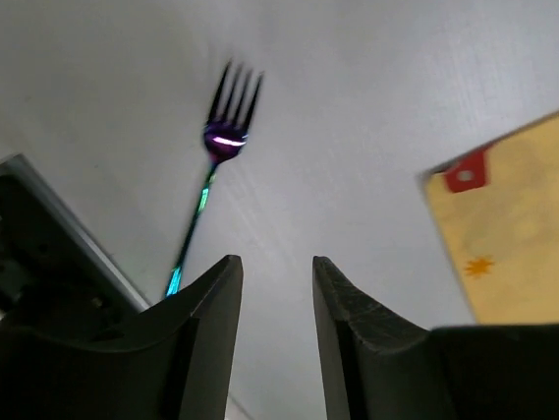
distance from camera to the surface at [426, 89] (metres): 0.20
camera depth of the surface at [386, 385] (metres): 0.05
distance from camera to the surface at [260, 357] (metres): 0.31
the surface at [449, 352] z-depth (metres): 0.03
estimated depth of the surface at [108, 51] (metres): 0.20
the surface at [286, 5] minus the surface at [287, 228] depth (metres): -0.06
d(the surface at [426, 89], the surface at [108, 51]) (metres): 0.17
